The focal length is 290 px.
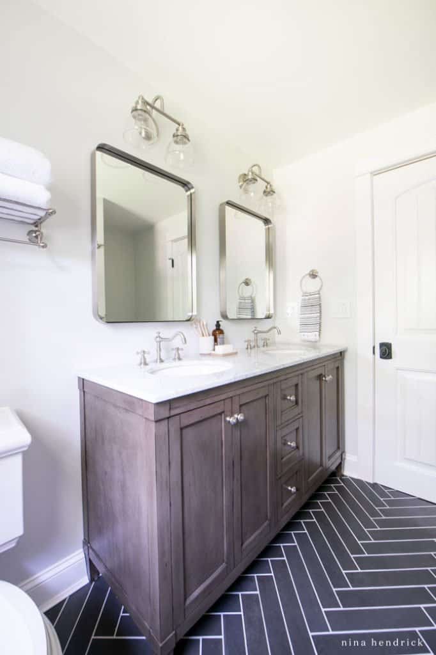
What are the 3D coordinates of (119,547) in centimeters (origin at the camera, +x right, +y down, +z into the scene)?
(-35, 79, 102)

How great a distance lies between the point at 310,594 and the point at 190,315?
138 cm

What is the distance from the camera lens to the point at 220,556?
1.07 meters

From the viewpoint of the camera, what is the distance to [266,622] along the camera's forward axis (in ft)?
3.45

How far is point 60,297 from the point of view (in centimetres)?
118

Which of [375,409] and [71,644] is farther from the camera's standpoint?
[375,409]

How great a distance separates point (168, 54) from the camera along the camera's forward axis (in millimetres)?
1355

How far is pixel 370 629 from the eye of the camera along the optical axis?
103cm

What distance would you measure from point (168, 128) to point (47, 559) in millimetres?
2122

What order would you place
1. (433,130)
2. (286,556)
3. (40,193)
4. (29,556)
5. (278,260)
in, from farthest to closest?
1. (278,260)
2. (433,130)
3. (286,556)
4. (29,556)
5. (40,193)

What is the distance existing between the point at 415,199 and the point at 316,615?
2181mm

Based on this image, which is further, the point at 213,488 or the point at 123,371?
the point at 123,371

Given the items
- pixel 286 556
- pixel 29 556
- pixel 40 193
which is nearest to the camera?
pixel 40 193

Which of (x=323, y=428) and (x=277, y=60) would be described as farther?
(x=323, y=428)

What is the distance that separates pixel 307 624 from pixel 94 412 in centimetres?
111

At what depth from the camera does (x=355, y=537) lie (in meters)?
1.47

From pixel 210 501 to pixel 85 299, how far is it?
957 millimetres

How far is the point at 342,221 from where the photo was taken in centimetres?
206

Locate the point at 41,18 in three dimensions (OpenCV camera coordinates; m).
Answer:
(-0.71, -1.24, 1.15)

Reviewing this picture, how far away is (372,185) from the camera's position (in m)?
1.93

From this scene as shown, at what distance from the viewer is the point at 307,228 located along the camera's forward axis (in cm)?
223

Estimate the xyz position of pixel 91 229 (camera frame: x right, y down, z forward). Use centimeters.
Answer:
(-56, -43, 127)

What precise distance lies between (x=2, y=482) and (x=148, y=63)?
184cm
